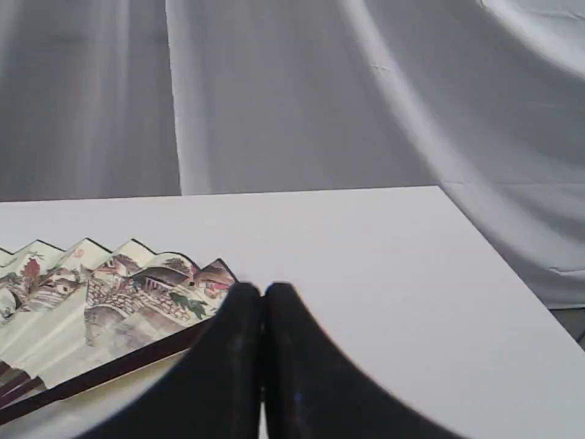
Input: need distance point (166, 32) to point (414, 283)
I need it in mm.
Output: Approx. 971 millimetres
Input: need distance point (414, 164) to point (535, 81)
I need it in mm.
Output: Approx. 380 millimetres
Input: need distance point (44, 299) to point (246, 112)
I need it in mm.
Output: Approx. 938 millimetres
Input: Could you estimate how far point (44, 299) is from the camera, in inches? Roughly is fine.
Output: Approx. 19 inches
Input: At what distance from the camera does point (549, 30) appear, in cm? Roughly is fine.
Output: Approx. 144 centimetres
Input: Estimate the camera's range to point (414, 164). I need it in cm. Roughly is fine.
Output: Approx. 150 centimetres
